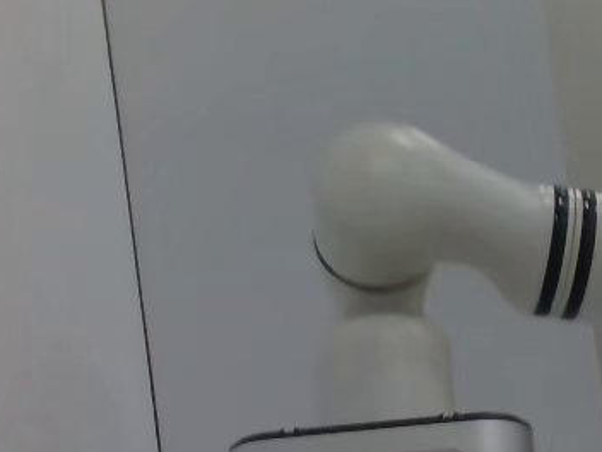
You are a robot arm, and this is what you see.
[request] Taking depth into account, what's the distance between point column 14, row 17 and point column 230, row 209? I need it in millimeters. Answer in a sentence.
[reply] Point column 14, row 17 and point column 230, row 209 sit about 236 mm from each other.
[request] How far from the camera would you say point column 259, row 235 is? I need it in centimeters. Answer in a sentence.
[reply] From where the picture was taken, point column 259, row 235 is about 91.5 cm away.
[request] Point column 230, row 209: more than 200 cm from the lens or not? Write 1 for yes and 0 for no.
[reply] 0
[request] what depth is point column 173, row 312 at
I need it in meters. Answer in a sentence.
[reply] Point column 173, row 312 is at a depth of 0.921 m.
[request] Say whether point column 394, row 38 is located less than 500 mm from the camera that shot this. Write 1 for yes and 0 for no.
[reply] 0
